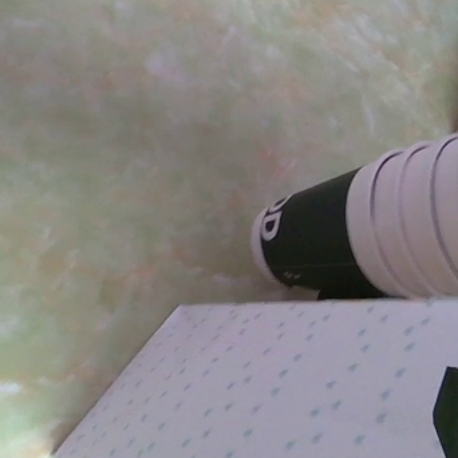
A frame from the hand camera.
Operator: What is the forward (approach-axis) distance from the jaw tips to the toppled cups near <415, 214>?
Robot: about 15.3cm
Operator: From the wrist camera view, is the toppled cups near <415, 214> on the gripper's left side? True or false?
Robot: false
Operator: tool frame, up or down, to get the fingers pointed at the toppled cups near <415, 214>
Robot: down
